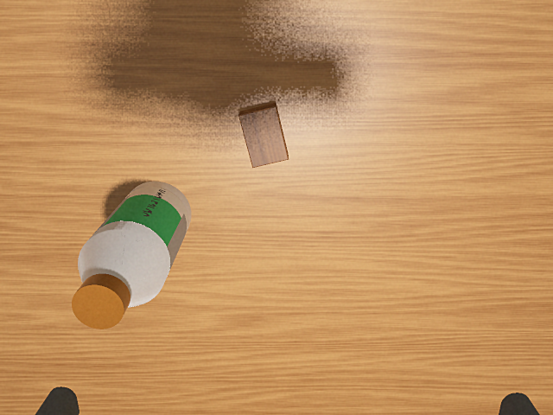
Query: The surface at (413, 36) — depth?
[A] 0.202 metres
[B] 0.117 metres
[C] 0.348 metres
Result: C
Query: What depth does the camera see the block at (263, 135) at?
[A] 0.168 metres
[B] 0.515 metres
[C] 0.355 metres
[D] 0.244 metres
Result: C
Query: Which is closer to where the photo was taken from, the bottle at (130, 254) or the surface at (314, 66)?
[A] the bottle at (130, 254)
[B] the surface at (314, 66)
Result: A
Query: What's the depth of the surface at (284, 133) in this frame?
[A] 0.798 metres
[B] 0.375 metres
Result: B
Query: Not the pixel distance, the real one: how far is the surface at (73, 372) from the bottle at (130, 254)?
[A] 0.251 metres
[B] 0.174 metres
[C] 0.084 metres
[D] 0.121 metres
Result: A
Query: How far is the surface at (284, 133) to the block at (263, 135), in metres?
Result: 0.027 metres
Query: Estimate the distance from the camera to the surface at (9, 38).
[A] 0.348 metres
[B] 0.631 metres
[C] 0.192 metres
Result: A
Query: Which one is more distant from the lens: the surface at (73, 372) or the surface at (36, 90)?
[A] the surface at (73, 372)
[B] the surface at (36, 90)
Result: A
